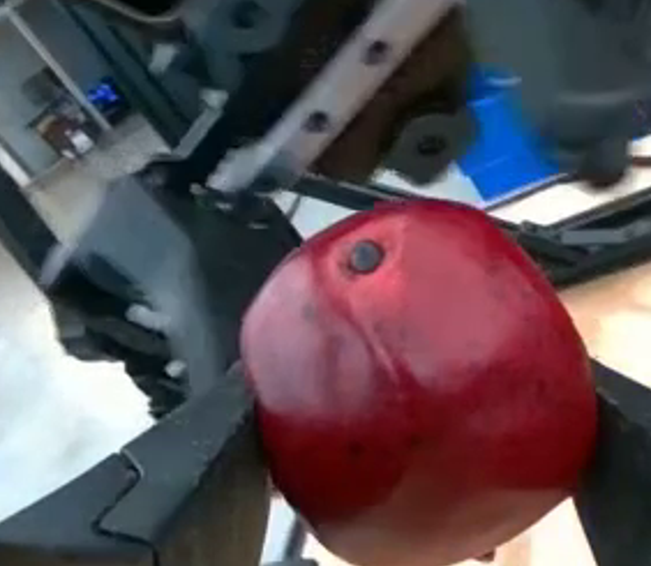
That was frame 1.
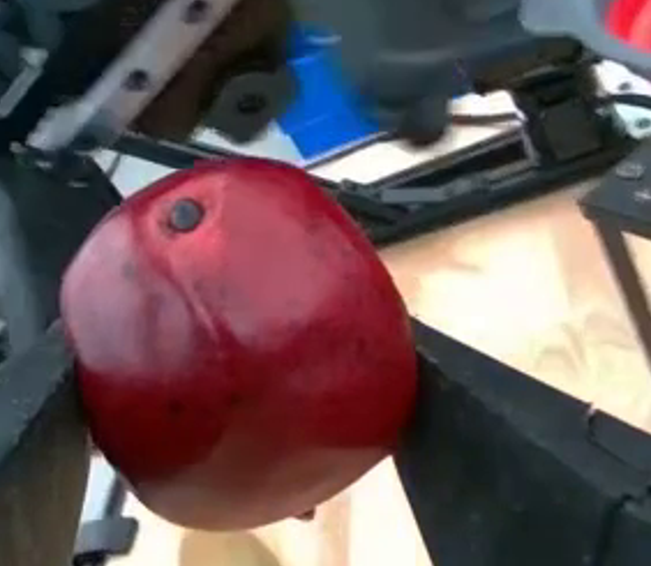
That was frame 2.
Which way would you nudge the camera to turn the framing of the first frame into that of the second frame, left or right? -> Right
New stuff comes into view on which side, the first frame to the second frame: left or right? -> Right
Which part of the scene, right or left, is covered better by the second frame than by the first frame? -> Right
